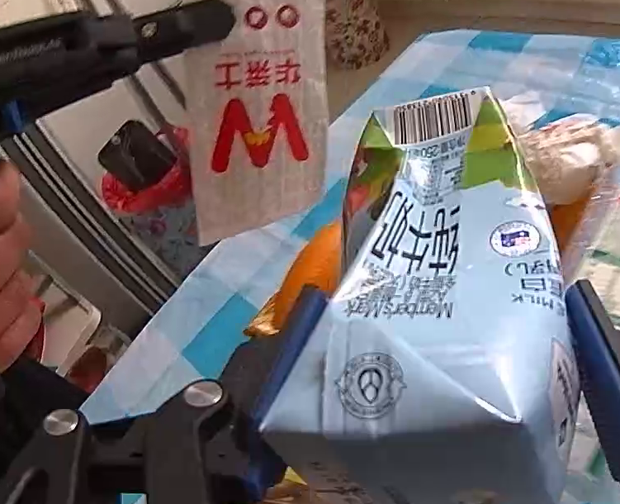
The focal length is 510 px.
point column 35, row 200 farther than the light blue milk carton @ column 439, row 319 by	564 millimeters
far object point column 330, row 397 vs point column 358, row 45	point column 358, row 45
point column 232, row 41 camera distance	205 millimeters
depth of point column 532, row 352	76 millimeters
point column 584, row 272 depth (from camera)	173 millimeters
